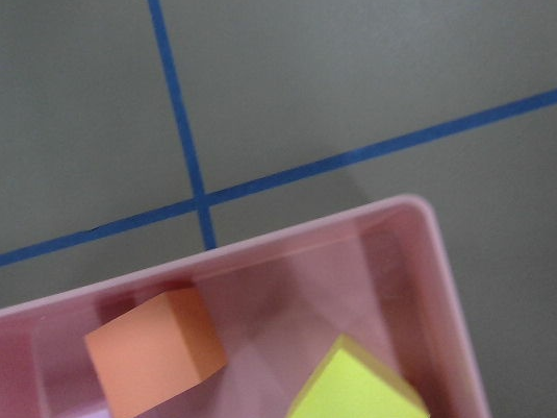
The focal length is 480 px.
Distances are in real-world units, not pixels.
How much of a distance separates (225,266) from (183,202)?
0.06m

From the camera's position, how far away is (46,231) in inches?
15.70

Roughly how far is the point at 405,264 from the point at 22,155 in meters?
0.33

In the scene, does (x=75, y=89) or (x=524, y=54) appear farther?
(x=75, y=89)

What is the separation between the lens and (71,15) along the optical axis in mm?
413

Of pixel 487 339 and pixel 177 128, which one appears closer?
pixel 487 339

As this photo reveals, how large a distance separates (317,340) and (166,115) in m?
0.21

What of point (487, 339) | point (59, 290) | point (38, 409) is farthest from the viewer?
point (59, 290)

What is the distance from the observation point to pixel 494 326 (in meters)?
0.33

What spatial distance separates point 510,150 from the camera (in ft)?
1.11

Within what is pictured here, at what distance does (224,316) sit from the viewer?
0.36m

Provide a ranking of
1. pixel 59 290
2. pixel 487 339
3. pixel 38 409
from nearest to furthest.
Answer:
pixel 487 339 → pixel 38 409 → pixel 59 290

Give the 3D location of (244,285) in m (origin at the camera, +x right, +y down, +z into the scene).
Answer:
(-0.026, 0.057, 0.359)

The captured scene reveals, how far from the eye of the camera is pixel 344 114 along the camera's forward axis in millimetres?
361

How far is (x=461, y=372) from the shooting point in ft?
0.92

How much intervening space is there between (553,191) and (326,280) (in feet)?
0.55

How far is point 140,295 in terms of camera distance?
36.1cm

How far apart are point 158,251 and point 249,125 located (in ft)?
0.40

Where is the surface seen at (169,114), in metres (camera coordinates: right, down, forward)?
(-0.089, -0.077, 0.387)

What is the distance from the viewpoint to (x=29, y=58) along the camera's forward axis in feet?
1.37

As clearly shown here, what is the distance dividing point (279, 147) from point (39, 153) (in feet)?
0.69

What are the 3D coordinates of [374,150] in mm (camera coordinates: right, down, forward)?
(70, -43, 354)
